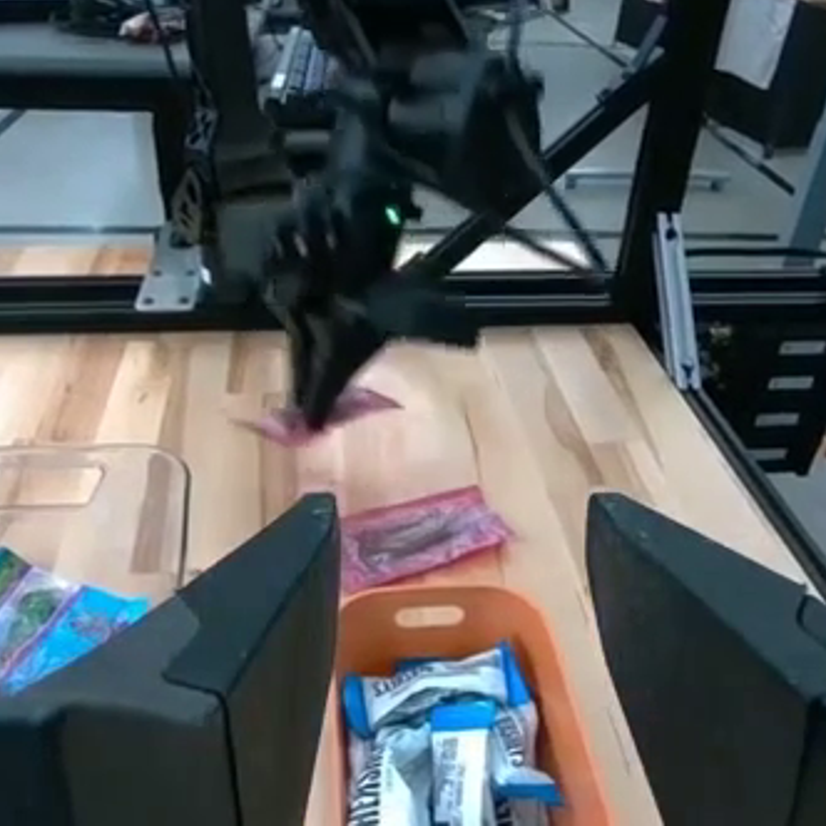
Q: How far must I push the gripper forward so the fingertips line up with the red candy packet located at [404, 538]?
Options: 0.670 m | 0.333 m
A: 0.333 m
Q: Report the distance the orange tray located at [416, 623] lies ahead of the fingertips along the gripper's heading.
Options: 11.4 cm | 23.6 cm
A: 23.6 cm
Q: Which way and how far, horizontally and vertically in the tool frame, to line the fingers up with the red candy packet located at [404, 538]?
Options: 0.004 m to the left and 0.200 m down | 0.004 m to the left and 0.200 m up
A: 0.004 m to the left and 0.200 m down
